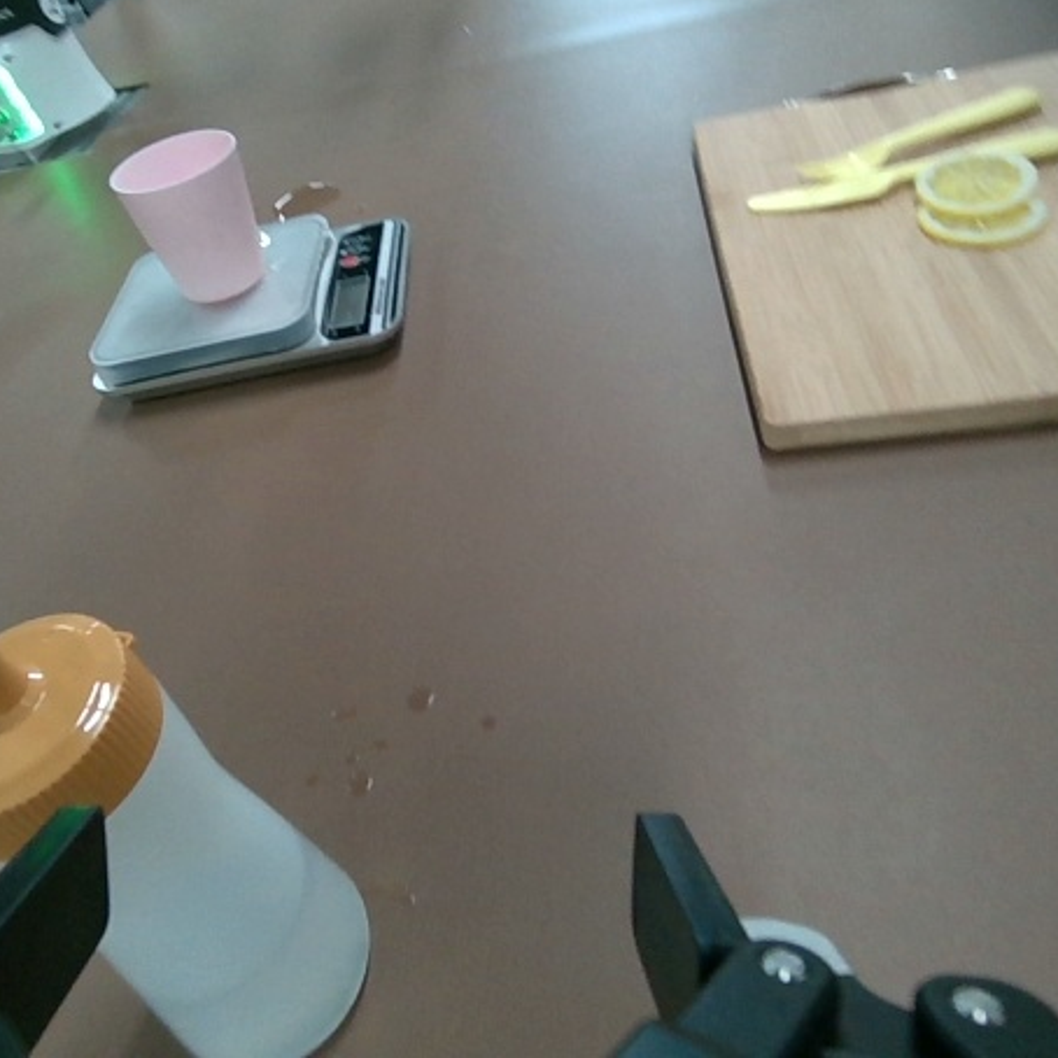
If a caption for this image read 'the orange cap at [15, 732] is on the left, the bottle at [213, 872] is on the right', would the caption contain an error? no
If the two objects were slid sideways until they lined up along the camera's line of sight, which would block the other from view, the cup or the orange cap at [15, 732]? the orange cap
Is the cup most distant from the right or left edge of the photo? right
If the robot turned its wrist camera as little as possible so that the cup ended up dead centre, would it turn right or left? left
If you convert top-origin pixel y to y-up coordinates using y' = height - y, which has the smaller y', the orange cap at [15, 732] or the cup? the orange cap
Tallying items from right to left across the image, does the orange cap at [15, 732] get tallied before the bottle at [213, 872]? no
